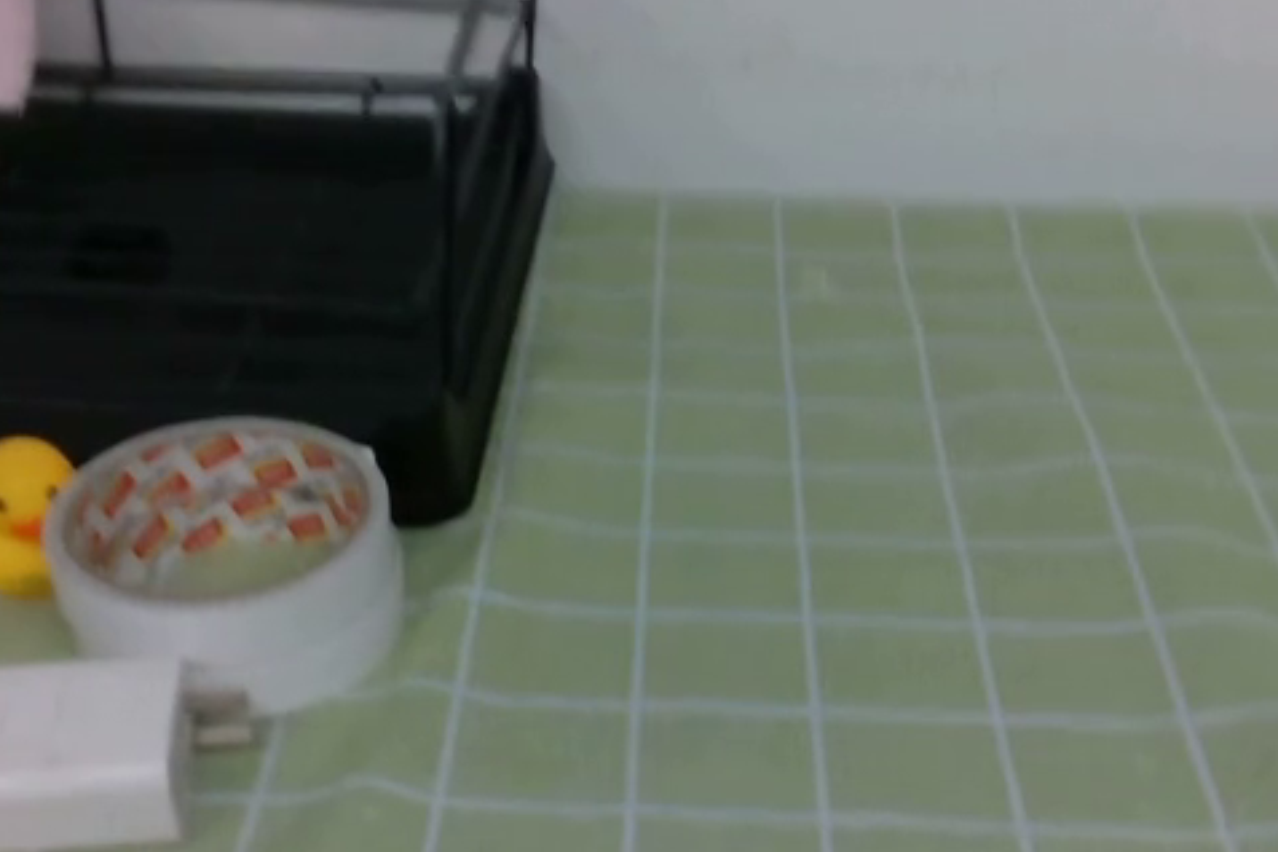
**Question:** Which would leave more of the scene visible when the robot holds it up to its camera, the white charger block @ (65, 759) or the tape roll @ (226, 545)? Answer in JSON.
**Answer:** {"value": "the white charger block"}

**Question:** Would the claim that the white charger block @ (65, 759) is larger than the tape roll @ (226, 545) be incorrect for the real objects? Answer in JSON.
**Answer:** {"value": "yes"}

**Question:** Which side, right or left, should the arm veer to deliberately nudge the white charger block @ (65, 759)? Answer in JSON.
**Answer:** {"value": "left"}

